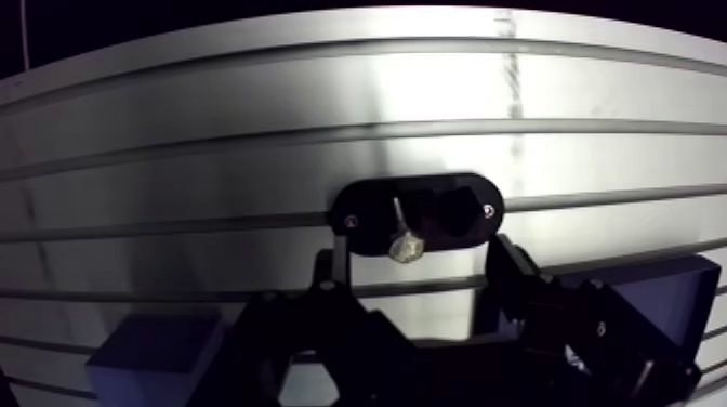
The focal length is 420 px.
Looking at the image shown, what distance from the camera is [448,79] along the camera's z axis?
230mm

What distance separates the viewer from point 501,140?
9.40 inches

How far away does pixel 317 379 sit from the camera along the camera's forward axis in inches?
10.98

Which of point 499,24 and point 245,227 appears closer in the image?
point 499,24

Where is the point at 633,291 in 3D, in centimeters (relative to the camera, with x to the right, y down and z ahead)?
(21.7, 6.4, 25.6)

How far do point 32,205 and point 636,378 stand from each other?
14.16 inches

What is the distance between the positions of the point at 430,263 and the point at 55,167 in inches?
10.62

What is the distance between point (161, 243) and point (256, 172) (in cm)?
8.3

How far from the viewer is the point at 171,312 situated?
26.7 cm

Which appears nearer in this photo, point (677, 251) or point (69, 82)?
point (69, 82)

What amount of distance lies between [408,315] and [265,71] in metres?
0.177

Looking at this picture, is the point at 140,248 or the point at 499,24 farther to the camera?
the point at 140,248

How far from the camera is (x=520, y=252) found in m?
0.154

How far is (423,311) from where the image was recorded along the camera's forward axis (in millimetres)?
266

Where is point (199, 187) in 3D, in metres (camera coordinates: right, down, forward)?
(-0.092, -0.012, 0.246)

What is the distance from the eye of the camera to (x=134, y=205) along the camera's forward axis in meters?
0.248

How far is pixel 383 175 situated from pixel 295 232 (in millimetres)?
63

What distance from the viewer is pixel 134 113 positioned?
0.234 m

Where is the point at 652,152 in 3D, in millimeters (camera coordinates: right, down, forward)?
(221, -40, 239)

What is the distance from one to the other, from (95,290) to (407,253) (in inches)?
8.99

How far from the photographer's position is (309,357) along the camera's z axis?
276 millimetres
